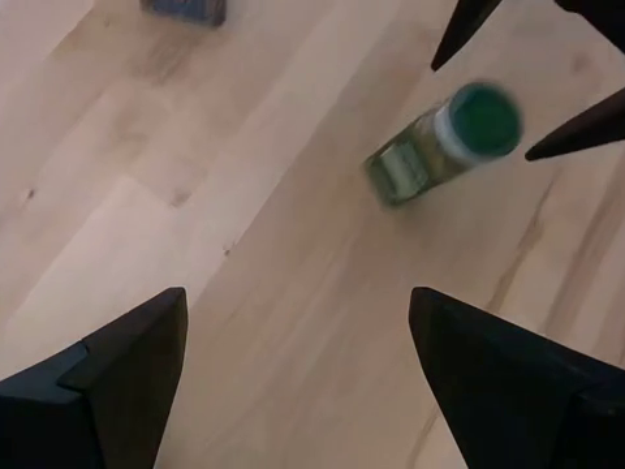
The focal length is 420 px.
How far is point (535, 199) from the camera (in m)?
0.35
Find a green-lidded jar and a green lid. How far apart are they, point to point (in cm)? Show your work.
Green-lidded jar: at (466, 132), depth: about 22.3 cm
Green lid: at (483, 111), depth: about 22.5 cm
Offset across the image: about 1.6 cm
Depth offset = 22.5 - 22.3 = 0.2 cm
Straight-line distance = sqrt(offset across the image^2 + depth offset^2) = sqrt(1.6^2 + 0.2^2) = 1.6 cm
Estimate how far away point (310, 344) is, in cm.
29.8
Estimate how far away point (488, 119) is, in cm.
22.5
